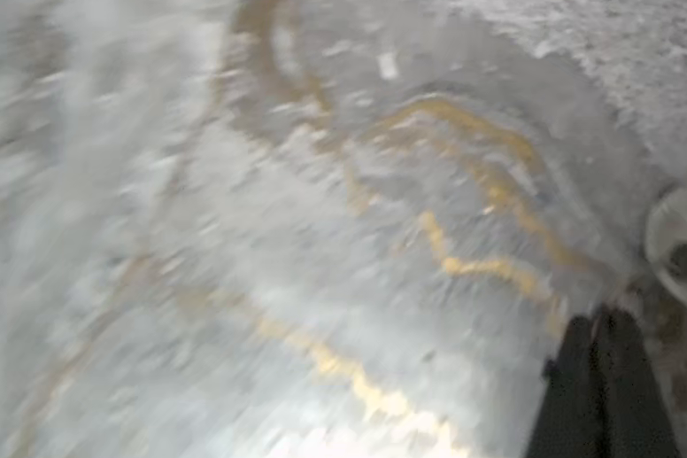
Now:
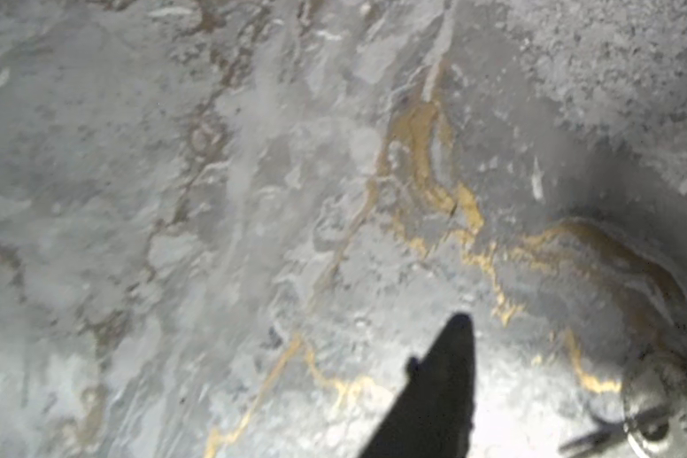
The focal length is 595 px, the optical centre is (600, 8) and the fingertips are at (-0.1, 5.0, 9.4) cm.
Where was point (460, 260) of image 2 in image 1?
[311, 150]
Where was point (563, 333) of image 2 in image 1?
[422, 216]
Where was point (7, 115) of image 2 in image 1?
out of view
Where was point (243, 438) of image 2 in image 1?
[85, 365]
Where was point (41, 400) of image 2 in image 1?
out of view
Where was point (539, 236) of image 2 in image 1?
[393, 116]
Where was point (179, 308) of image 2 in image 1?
[14, 233]
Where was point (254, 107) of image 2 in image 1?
[91, 13]
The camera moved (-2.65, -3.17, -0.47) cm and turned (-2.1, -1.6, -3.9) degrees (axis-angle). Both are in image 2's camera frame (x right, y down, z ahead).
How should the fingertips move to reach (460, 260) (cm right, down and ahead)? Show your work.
In image 1: (311, 150)
Lens distortion: small
With the camera's turn undone = (311, 150) rotated by (2.1, 1.6, 3.9) degrees = (325, 107)
Disparity in y = 107 − 260 = -153 px
Pixels from centre = 107 − 8 = 99 px
Depth = (focal length × move down − pixels from centre × move ahead) ÷ disparity = (595 × (-3.17) − 99 × (-0.47)) ÷ (-153) = (-1886.15 − (-46.53)) ÷ (-153) = -1839.62 ÷ (-153) = 12.0 cm
Right of the camera ≈ -2.8 cm
Down from the camera ≈ 4.8 cm
From the fingertips = (right, down, depth) − fingertips = (-2.8, 4.8, 12.0) − (-0.1, 5.0, 9.4) = (-2.7, -0.2, 2.6) cm
Between the fingers? no
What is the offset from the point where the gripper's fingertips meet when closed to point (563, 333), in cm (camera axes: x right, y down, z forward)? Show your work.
In image 1: (422, 216)
Lens distortion: small
With the camera's turn undone = (422, 216) rotated by (2.1, 1.6, 3.9) degrees = (429, 179)
Disparity in y = 179 − 333 = -154 px
Pixels from centre = 179 − 8 = 171 px
Depth = (focal length × move down − pixels from centre × move ahead) ÷ disparity = (595 × (-3.17) − 171 × (-0.47)) ÷ (-154) = (-1886.15 − (-80.37)) ÷ (-154) = -1805.78 ÷ (-154) = 11.7 cm
Right of the camera ≈ -0.7 cm
Down from the camera ≈ 6.0 cm
From the fingertips = (right, down, depth) − fingertips = (-0.7, 6.0, 11.7) − (-0.1, 5.0, 9.4) = (-0.6, 1.0, 2.3) cm
Between the fingers? no
